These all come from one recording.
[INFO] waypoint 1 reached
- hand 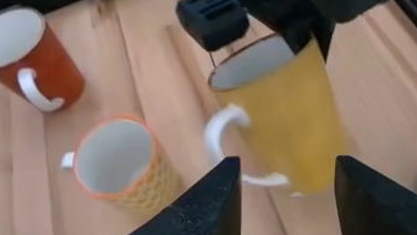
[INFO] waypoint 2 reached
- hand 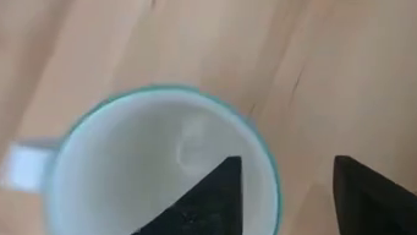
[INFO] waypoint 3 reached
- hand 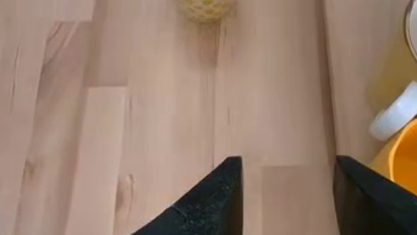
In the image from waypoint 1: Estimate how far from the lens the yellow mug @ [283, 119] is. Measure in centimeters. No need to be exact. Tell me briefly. I'd say 29 cm.
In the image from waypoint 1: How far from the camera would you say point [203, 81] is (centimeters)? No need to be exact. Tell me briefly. 55 cm from the camera.
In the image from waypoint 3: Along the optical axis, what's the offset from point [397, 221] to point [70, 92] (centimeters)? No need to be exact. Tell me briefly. Looks like 36 cm.
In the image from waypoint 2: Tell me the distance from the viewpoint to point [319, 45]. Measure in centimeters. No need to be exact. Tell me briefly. About 24 cm from the camera.
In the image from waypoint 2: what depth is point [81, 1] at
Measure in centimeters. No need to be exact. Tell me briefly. Around 25 cm.
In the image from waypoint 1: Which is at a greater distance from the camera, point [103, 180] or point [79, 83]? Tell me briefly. I'd go with point [79, 83].
